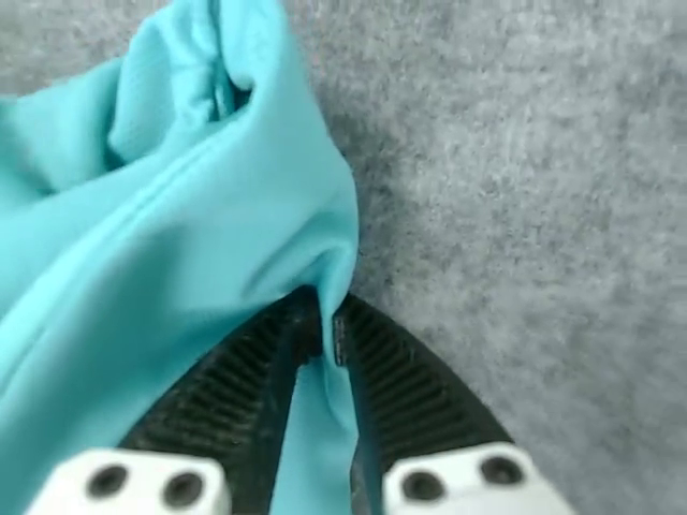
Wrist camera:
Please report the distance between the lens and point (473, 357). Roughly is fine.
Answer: I'd say 5 inches.
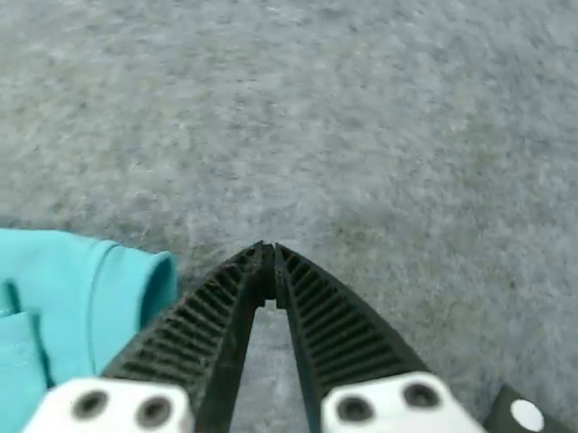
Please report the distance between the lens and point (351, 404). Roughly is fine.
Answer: I'd say 3 inches.
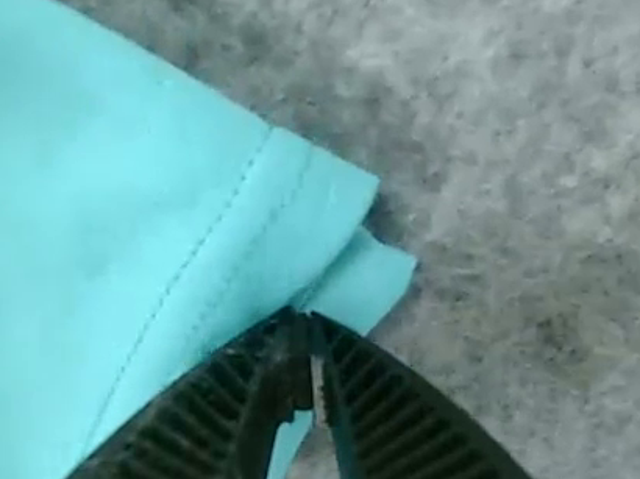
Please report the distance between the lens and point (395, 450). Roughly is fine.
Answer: I'd say 4 inches.
